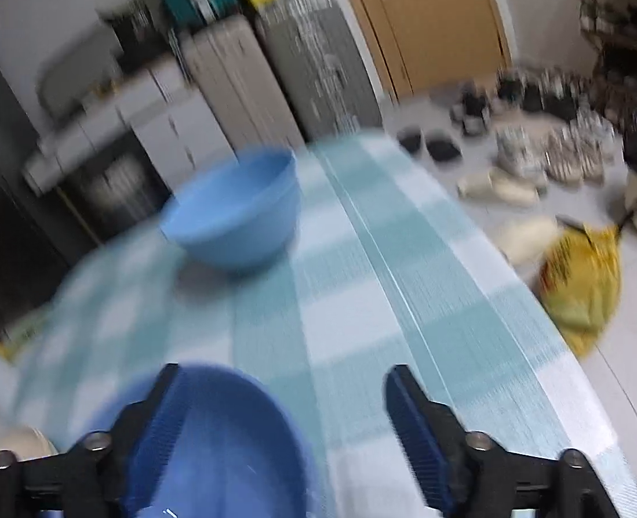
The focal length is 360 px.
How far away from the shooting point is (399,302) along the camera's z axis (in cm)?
29.2

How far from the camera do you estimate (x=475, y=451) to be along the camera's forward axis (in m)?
0.068

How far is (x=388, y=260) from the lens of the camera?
1.097 ft

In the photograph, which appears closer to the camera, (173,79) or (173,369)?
(173,369)

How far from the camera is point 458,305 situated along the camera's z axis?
0.267 meters

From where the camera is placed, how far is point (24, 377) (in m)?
0.415

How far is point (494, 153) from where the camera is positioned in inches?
47.85

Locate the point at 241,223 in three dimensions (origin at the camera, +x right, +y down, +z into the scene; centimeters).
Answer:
(-6.9, -3.3, 31.7)

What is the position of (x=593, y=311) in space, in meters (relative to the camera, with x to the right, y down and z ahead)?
(0.536, 0.089, 0.533)

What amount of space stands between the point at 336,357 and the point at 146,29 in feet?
4.965

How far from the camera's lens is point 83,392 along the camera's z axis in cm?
34.0

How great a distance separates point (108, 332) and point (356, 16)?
1904 mm

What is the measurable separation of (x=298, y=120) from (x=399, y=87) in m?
0.800

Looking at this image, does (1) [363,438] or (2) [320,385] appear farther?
(2) [320,385]

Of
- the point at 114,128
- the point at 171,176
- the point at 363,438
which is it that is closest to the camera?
the point at 363,438

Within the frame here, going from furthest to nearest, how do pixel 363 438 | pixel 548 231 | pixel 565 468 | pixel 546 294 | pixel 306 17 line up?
1. pixel 306 17
2. pixel 548 231
3. pixel 546 294
4. pixel 363 438
5. pixel 565 468

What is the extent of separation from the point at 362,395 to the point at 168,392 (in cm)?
17.5

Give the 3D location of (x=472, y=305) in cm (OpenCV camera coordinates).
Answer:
(12.2, 3.5, 26.2)

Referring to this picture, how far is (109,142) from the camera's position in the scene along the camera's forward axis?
1471 millimetres

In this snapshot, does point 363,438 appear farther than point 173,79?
No

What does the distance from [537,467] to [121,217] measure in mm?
1797

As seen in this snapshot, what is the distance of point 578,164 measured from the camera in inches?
34.70

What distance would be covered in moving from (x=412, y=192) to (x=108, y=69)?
1650mm
